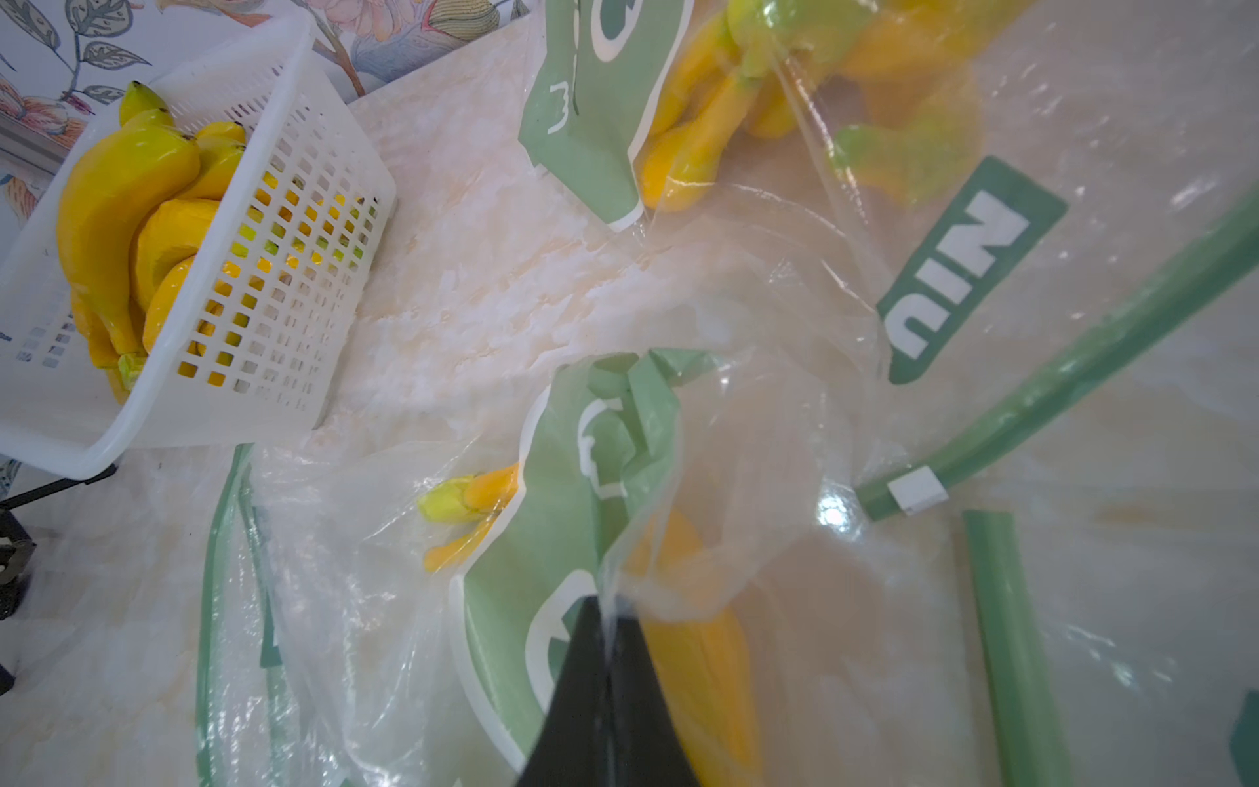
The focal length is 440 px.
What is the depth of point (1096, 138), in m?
0.169
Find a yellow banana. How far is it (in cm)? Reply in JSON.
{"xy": [220, 151], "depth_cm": 28.6}
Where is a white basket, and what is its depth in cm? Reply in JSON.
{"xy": [246, 391], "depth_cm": 24.6}
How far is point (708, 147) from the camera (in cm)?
17.4
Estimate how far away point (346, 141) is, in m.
0.294
